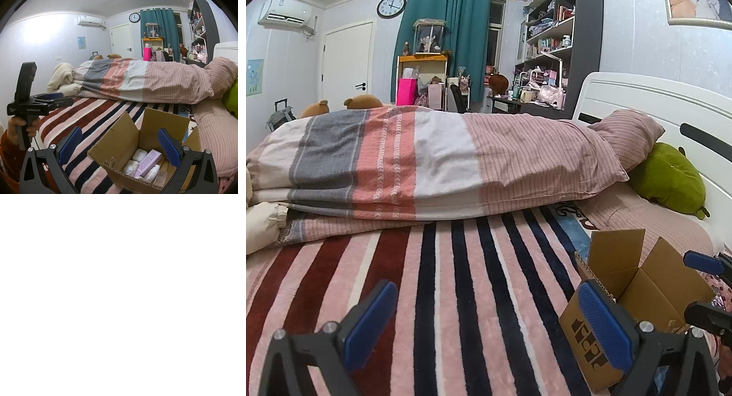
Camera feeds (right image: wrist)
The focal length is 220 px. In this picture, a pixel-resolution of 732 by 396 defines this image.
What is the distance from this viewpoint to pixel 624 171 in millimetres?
522

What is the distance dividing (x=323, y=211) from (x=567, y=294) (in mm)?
587

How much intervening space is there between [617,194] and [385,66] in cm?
303.9

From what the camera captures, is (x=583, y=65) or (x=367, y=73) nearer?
(x=583, y=65)

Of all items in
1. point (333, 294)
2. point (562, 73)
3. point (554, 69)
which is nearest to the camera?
point (333, 294)

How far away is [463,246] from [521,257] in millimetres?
133

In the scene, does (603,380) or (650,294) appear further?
(650,294)

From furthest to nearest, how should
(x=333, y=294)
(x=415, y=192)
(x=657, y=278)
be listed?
1. (x=415, y=192)
2. (x=333, y=294)
3. (x=657, y=278)

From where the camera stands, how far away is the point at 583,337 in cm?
24.4

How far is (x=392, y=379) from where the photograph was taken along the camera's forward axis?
191 mm

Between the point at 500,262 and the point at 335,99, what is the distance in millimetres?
3344

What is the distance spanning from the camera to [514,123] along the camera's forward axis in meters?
0.643

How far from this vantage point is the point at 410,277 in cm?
37.6

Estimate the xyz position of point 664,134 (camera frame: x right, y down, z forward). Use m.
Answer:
(0.783, -0.309, 0.695)

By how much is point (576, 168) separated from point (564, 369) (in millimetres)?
498

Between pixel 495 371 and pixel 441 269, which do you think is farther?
pixel 441 269

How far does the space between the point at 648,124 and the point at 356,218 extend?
3.050 feet

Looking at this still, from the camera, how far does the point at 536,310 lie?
0.336 metres

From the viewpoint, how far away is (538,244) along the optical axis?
20.25 inches

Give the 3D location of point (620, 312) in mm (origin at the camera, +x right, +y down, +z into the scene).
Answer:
(59, 49, 73)

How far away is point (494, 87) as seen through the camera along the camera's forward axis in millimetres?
2204

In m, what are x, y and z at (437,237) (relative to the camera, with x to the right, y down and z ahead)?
(-0.124, 0.093, 0.500)

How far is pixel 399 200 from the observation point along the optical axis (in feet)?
1.583
